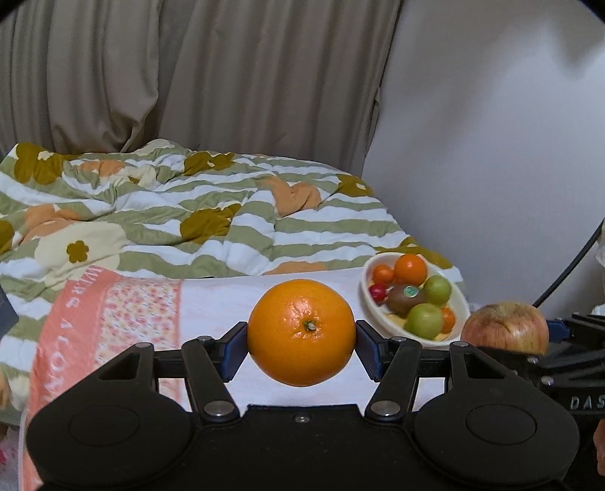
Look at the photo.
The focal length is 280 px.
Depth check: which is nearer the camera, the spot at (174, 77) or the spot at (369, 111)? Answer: The spot at (174, 77).
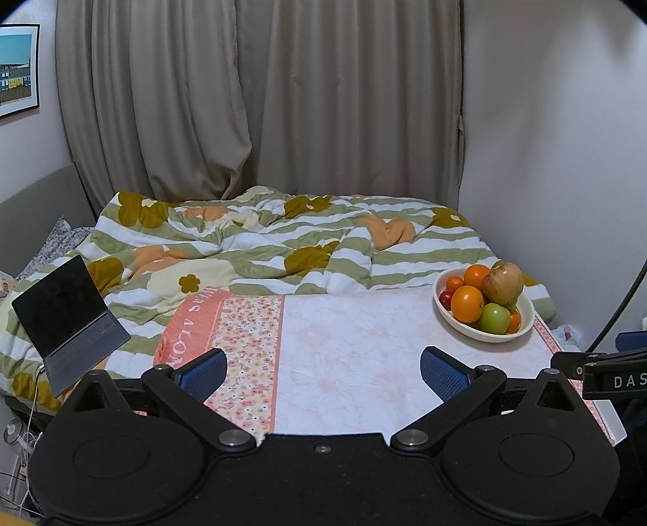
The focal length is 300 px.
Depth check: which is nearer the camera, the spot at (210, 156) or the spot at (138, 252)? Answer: The spot at (138, 252).
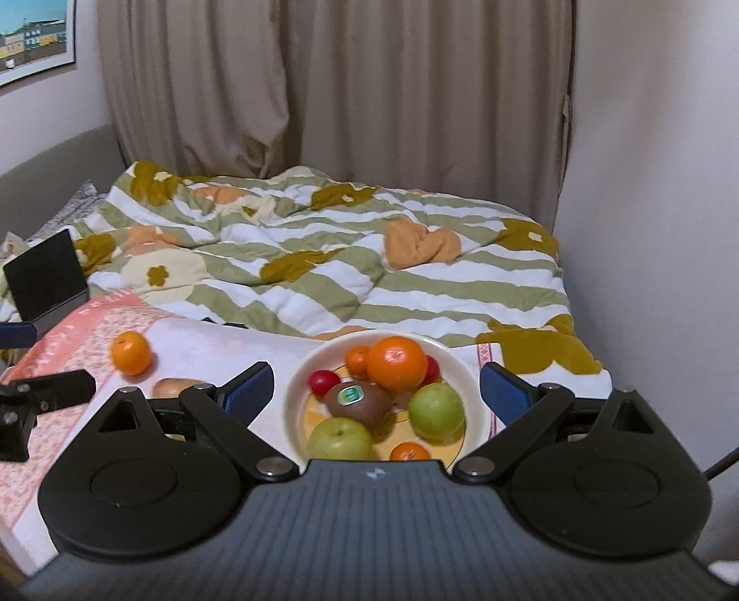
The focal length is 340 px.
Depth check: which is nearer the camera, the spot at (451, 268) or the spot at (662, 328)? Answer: The spot at (662, 328).
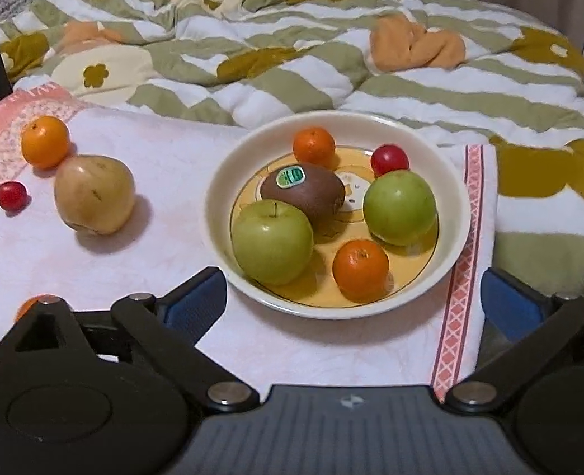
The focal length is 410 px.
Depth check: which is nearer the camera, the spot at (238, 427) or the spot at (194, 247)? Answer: The spot at (238, 427).
